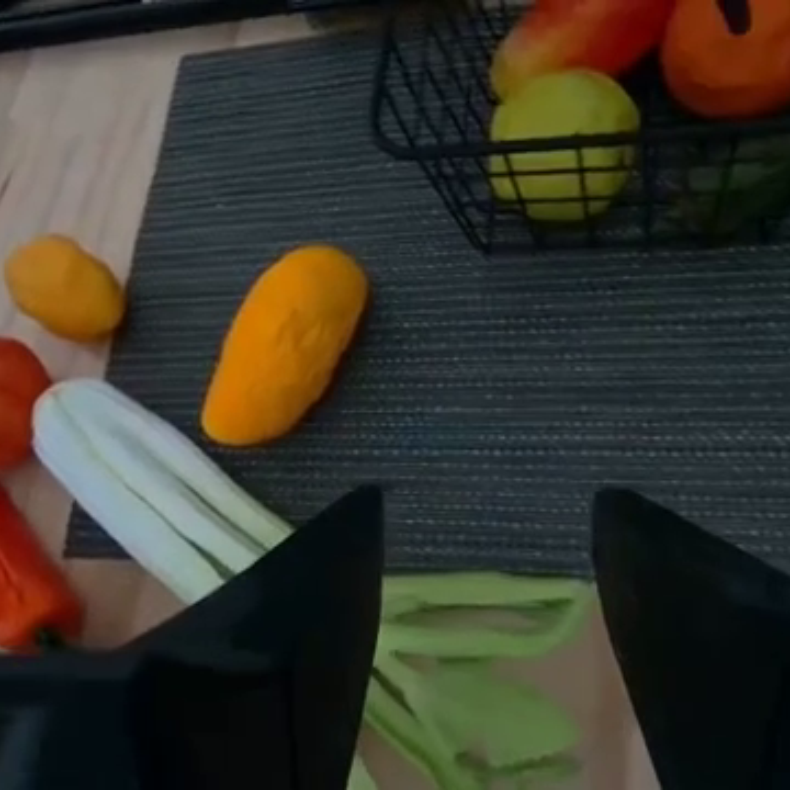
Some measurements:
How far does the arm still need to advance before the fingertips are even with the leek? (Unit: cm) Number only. 22.0
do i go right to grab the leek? No.
